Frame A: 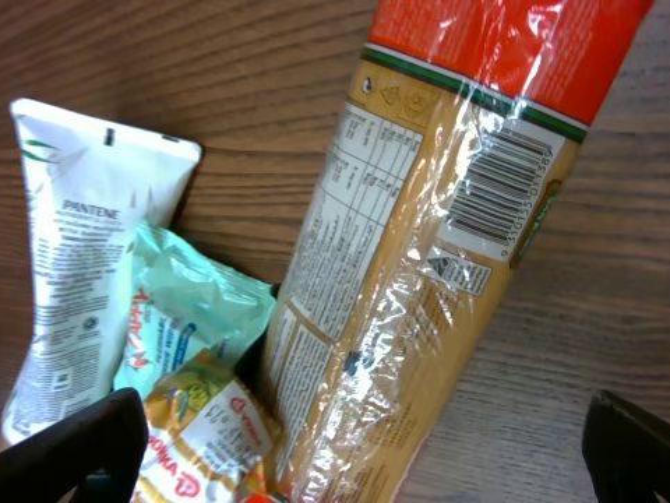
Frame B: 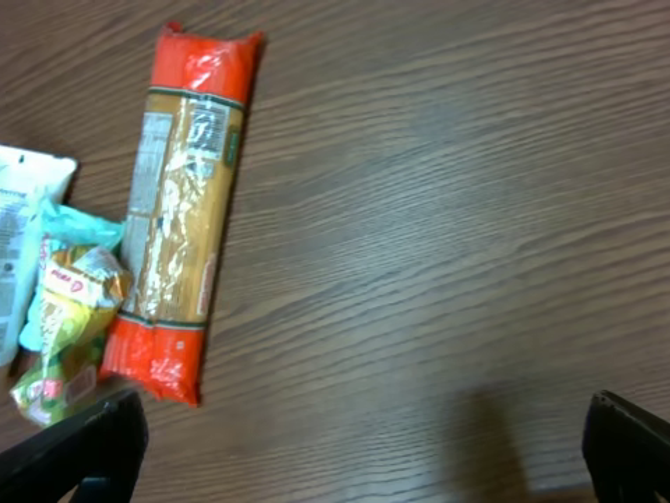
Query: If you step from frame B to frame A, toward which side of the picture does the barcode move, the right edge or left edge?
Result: right edge
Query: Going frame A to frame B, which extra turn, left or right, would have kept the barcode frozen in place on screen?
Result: left
